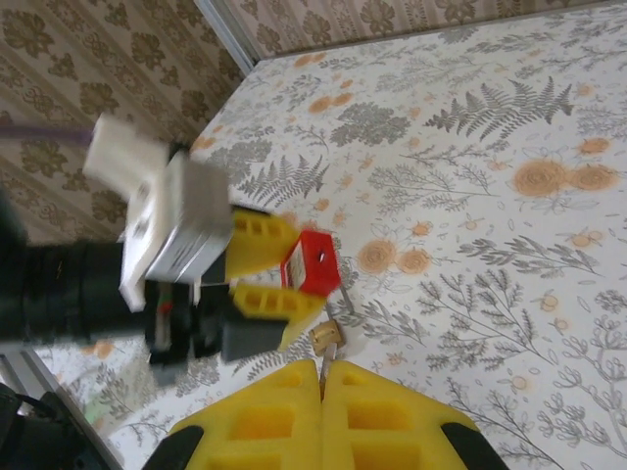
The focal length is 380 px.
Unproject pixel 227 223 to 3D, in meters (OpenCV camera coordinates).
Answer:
(-0.037, -0.005, 0.159)

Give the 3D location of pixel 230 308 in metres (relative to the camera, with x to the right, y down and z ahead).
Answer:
(-0.045, 0.039, 0.199)

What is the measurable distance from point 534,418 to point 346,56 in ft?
2.019

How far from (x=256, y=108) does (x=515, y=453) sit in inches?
25.86

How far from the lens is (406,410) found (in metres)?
0.070

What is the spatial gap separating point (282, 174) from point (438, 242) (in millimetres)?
269

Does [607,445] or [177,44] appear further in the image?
[177,44]

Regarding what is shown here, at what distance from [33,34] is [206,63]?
0.319 m

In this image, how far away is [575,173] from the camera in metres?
0.348

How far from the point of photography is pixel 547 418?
0.257 m

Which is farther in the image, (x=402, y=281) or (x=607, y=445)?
(x=402, y=281)

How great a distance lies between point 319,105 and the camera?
623mm

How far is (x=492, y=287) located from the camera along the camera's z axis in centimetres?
32.6

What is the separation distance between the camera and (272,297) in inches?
8.54

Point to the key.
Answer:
(326,341)

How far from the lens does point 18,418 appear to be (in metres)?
0.393

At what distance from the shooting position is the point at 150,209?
151 millimetres

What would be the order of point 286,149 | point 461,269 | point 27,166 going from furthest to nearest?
point 27,166 > point 286,149 > point 461,269
